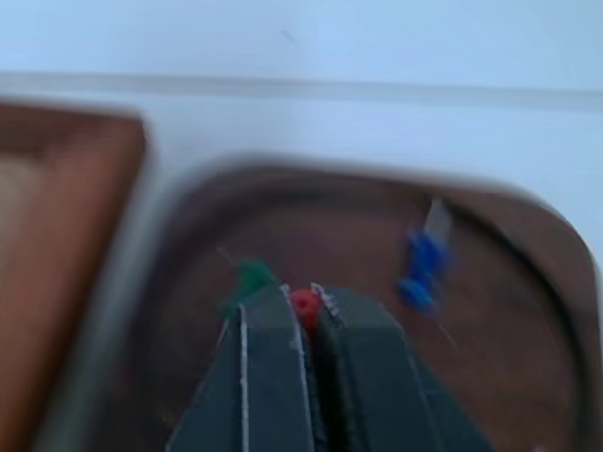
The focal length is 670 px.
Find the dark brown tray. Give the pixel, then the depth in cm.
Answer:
(494, 377), 13.8 cm

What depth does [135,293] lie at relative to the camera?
0.15 m

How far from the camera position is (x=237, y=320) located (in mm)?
78

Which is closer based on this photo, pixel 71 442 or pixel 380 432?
pixel 380 432

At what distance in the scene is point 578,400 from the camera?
0.14m

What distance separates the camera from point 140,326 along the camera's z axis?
13.7 cm

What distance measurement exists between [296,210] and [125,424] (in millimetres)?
64

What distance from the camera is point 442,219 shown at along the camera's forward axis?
0.16 metres

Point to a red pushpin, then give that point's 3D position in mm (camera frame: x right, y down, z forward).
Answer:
[306, 306], at (0, 10, 83)

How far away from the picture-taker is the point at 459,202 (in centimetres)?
16.4

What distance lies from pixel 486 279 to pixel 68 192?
0.10 metres

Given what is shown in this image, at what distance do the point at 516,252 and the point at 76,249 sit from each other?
0.10m

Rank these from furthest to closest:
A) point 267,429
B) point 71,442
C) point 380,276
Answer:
point 380,276
point 71,442
point 267,429

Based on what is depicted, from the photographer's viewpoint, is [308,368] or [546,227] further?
[546,227]

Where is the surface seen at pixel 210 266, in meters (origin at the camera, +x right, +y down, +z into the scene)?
(-0.021, 0.009, 0.148)

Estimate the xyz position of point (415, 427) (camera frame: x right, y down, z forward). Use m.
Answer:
(0.011, 0.019, 0.064)

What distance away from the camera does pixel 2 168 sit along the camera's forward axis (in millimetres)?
156

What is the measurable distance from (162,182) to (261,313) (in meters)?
0.10

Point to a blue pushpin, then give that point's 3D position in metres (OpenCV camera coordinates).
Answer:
(422, 264), at (0.027, 0.009, 0.153)

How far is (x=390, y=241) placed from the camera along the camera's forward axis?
6.18 inches
